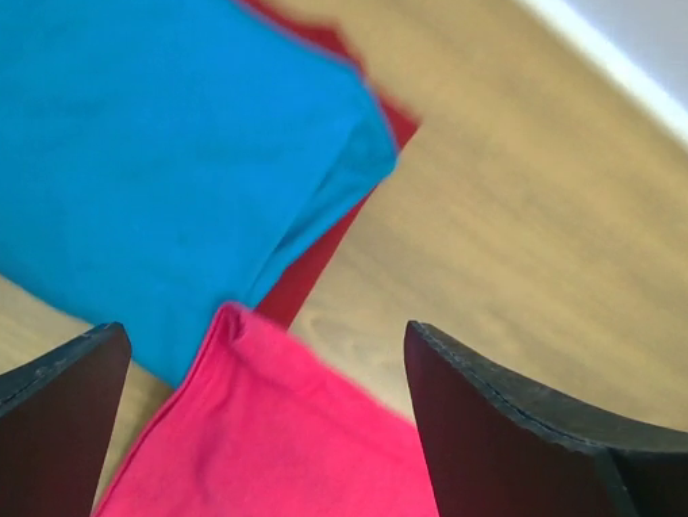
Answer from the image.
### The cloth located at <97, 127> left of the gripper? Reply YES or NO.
YES

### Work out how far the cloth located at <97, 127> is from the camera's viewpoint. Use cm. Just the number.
29.3

